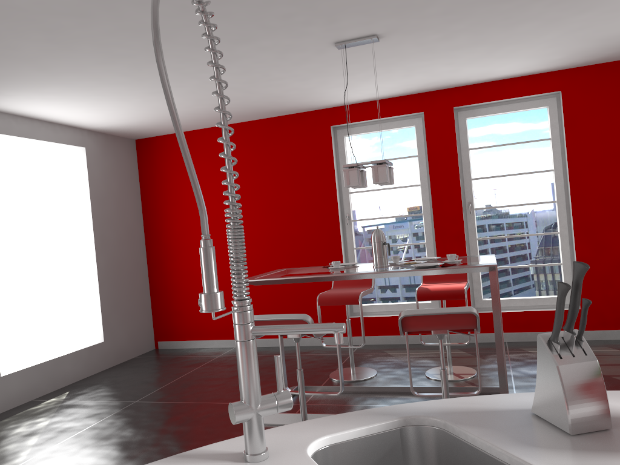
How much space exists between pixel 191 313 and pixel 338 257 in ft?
6.47

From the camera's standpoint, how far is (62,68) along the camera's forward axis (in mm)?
3787

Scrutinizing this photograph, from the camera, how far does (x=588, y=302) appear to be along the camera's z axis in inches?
40.6

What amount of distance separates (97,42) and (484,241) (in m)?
4.01

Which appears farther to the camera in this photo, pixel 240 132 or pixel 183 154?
pixel 240 132

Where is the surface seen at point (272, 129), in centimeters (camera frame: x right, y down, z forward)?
(-42, -116, 606)

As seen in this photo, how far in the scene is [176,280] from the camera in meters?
6.53

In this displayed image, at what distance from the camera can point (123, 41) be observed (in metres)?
3.40

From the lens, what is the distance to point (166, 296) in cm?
658

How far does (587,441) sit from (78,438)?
3660 mm

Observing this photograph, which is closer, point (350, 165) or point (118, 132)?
point (350, 165)

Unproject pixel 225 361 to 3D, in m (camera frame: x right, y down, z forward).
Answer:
(-0.89, 1.36, 5.66)

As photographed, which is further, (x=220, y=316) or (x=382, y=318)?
(x=382, y=318)

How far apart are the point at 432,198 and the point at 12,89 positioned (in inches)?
154

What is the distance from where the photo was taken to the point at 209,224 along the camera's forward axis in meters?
6.35

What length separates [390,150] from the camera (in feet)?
19.0

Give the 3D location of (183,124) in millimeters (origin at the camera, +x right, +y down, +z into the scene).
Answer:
(-1413, -1210, 6012)

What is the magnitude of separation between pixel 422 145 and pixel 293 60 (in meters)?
2.09

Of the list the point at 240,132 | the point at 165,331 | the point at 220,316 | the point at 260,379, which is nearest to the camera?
the point at 220,316

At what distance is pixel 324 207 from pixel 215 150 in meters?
1.49

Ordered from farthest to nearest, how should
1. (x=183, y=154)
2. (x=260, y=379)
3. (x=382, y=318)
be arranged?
(x=382, y=318) → (x=260, y=379) → (x=183, y=154)

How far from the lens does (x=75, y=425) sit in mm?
4041

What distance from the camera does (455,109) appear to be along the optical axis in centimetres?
557
